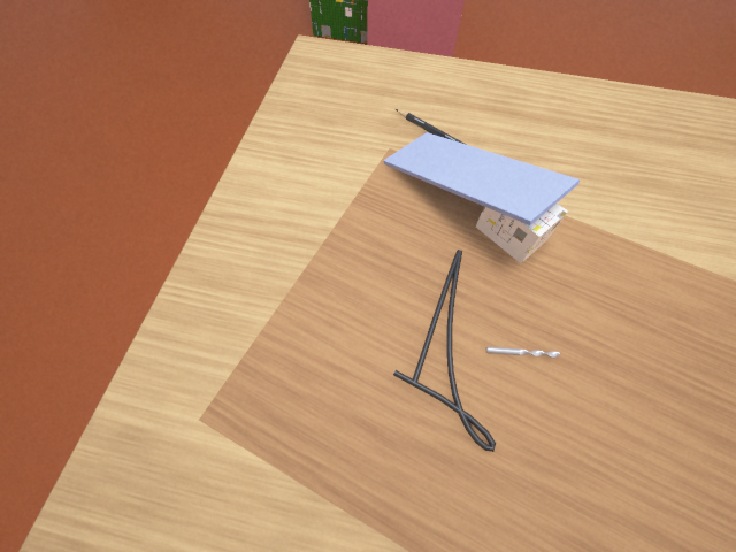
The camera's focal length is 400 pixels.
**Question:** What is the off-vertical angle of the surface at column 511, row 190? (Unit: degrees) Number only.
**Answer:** 69

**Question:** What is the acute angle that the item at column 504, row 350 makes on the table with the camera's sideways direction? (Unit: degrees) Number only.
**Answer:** 4

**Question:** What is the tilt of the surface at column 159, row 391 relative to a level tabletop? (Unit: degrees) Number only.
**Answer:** 0

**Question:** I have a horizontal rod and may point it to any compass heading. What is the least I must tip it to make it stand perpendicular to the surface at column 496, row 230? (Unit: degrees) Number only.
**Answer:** 0

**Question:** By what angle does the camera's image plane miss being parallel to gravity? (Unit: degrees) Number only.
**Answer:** 61

